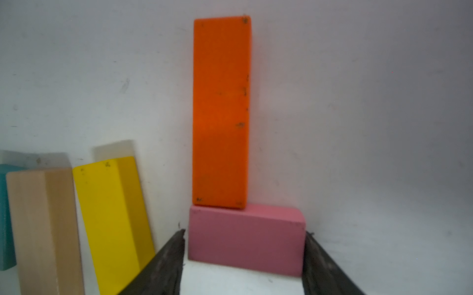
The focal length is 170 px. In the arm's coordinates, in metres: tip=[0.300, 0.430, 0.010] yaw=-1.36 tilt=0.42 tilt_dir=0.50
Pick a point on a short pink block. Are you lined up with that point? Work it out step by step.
Short pink block: at (245, 240)
Where the gripper would land: (244, 242)
Gap right in the image ≈ 0.002 m
Gap up in the image ≈ 0.009 m
Image right, in the arm's axes = (cos(yaw), sin(yaw)) = (cos(-1.36), sin(-1.36)) = (0.209, -0.978)
Image up, in the arm's axes = (-sin(yaw), cos(yaw)) = (0.978, 0.209)
Move = gap right × image right + gap up × image up = 0.002 × (0.209, -0.978) + 0.009 × (0.978, 0.209) = (0.009, 0.000) m
Target = tip + move = (0.300, 0.430) + (0.009, 0.000) = (0.309, 0.430) m
Length of the move = √(0.009² + 0.000²) = 0.009 m
Lined up (within 0.02 m)? 0.009 < 0.02, so yes
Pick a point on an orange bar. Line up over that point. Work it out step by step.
Orange bar: at (220, 112)
Where the gripper would land: (244, 242)
Gap right in the image ≈ -0.011 m
Gap up in the image ≈ 0.067 m
Image right, in the arm's axes = (cos(yaw), sin(yaw)) = (cos(-1.36), sin(-1.36)) = (0.209, -0.978)
Image up, in the arm's axes = (-sin(yaw), cos(yaw)) = (0.978, 0.209)
Move = gap right × image right + gap up × image up = -0.011 × (0.209, -0.978) + 0.067 × (0.978, 0.209) = (0.063, 0.025) m
Target = tip + move = (0.300, 0.430) + (0.063, 0.025) = (0.363, 0.455) m
Length of the move = √(0.063² + 0.025²) = 0.068 m
Lined up already (within 0.02 m)? 0.068 ≥ 0.02, so no
